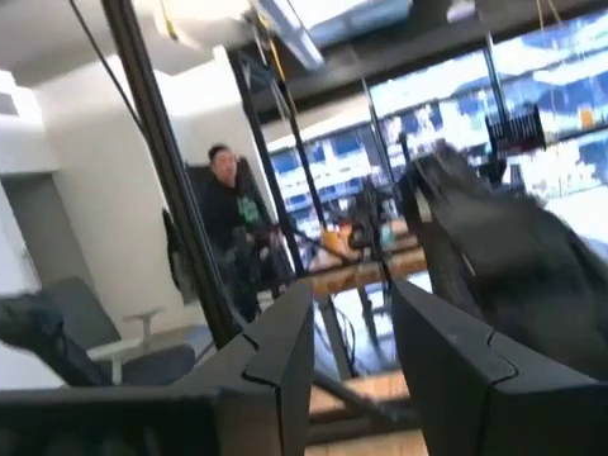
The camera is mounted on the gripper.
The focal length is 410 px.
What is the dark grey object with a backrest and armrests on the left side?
An office chair

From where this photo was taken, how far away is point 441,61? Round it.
4.2 meters

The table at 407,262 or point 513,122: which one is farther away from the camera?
point 513,122

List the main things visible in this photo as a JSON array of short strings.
["person", "office chair", "windows", "black gripper fingers", "black poles", "wooden surface", "ceiling light", "white wall"]

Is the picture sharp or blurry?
It is blurry across much of the frame, as if the camera was moving.

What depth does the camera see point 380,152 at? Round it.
4.6 meters

